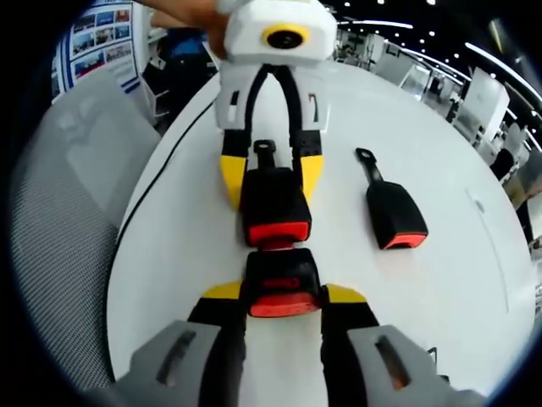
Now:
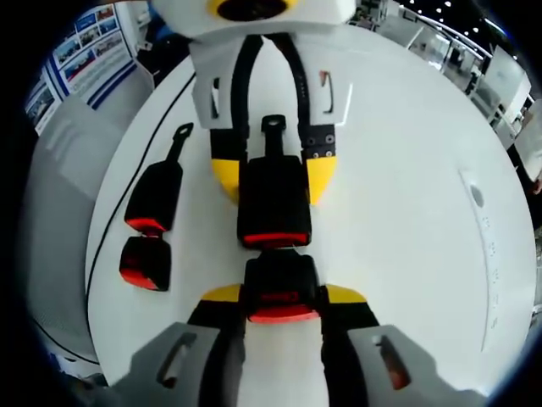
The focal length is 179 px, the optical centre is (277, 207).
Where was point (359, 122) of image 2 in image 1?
[406, 159]
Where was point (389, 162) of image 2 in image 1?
[431, 188]
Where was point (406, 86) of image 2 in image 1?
[417, 127]
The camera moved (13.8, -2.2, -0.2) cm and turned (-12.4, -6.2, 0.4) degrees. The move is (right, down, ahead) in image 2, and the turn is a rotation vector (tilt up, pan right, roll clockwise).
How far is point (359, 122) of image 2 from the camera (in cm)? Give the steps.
In image 1: (406, 159)
Lens distortion: too large to triangulate
Estimated depth: about 19.7 cm
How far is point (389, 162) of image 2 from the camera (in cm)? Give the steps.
In image 1: (431, 188)
Lens distortion: too large to triangulate
Estimated depth: about 16.9 cm
